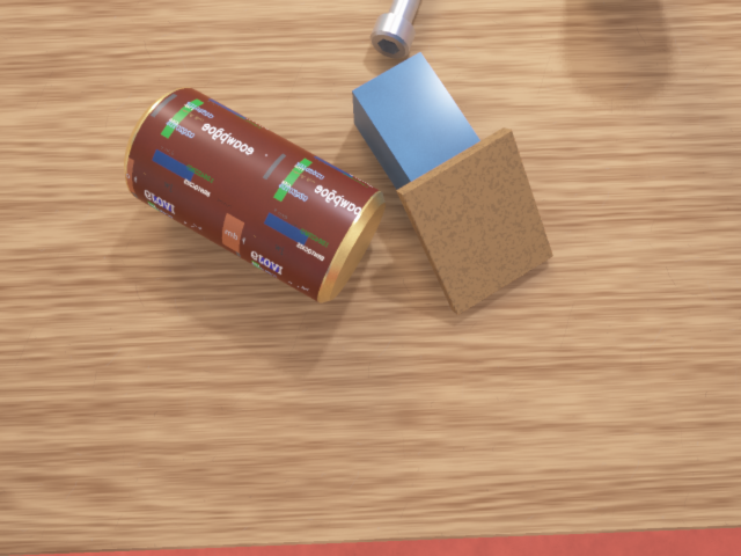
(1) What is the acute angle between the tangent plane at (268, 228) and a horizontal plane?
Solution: 30°
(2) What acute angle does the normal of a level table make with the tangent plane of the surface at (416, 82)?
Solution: 90°
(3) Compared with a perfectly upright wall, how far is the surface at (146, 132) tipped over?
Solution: 80°
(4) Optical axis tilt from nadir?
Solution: 9°
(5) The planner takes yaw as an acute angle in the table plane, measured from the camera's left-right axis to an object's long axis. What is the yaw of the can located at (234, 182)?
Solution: 30°
